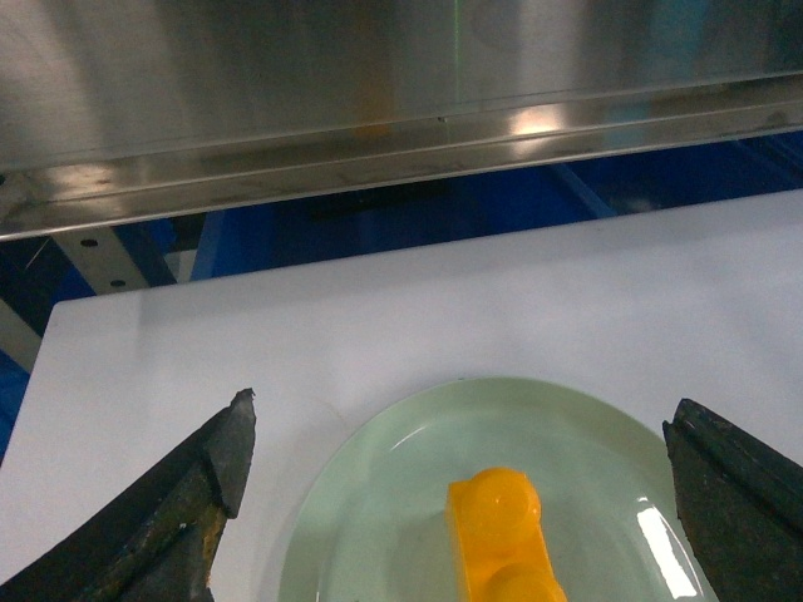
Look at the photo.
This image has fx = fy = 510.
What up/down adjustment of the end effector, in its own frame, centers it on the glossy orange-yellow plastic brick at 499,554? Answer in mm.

down: 76 mm

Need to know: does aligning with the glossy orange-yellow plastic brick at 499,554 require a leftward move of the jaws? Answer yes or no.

no

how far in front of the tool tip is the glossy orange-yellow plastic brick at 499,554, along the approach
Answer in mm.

22 mm

